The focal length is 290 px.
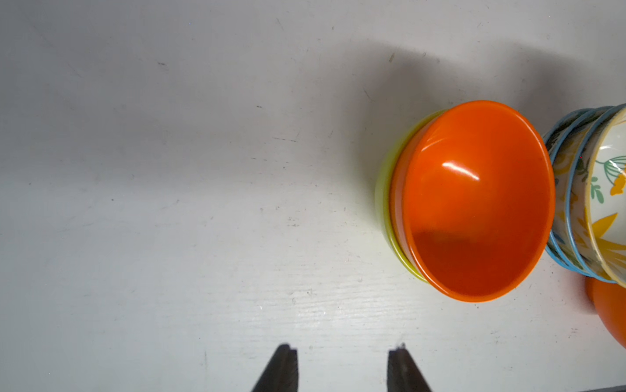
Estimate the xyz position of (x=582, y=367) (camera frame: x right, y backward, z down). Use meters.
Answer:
(0.295, -0.289, 0.175)

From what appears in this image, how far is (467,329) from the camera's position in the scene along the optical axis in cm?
25.6

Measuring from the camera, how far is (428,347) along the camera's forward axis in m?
0.250

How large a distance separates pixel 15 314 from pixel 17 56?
13.9 centimetres

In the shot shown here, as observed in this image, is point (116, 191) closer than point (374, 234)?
Yes

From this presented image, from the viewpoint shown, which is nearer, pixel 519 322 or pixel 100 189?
pixel 100 189

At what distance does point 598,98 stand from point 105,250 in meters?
0.446

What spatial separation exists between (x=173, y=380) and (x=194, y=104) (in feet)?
0.572

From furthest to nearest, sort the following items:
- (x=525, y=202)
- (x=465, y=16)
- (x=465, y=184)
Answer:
(x=465, y=16) → (x=465, y=184) → (x=525, y=202)

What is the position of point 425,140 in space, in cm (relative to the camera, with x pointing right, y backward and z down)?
(6.3, -15.6, -2.9)

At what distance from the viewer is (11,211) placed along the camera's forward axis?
0.190 m

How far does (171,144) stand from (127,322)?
0.364ft

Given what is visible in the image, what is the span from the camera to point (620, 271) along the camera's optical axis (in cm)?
18.2

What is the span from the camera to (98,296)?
0.201m

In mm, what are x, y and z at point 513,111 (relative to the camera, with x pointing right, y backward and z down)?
(119, -161, -47)

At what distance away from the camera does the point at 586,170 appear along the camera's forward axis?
165 millimetres

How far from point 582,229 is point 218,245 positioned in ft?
0.783

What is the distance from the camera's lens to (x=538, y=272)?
26.8 cm

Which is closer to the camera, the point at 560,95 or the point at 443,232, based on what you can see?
the point at 443,232

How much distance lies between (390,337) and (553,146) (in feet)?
0.613

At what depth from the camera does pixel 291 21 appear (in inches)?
8.26

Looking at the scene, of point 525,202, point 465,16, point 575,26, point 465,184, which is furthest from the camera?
point 575,26

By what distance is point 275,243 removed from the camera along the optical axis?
219 mm
